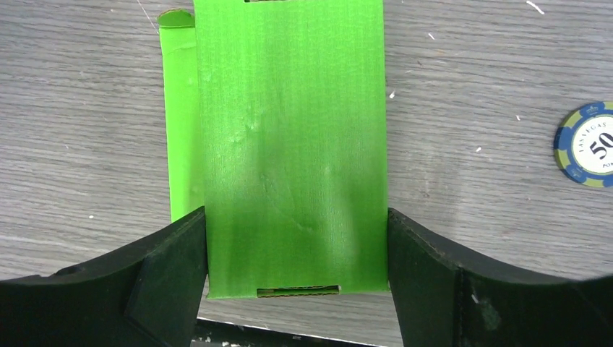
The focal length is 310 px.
Only counting the approach direction, the small blue round token at pixel x=584, y=136 is forward of the fingertip plane by 2.4 cm.
To grasp the small blue round token at pixel x=584, y=136, the jaws have to slide right.
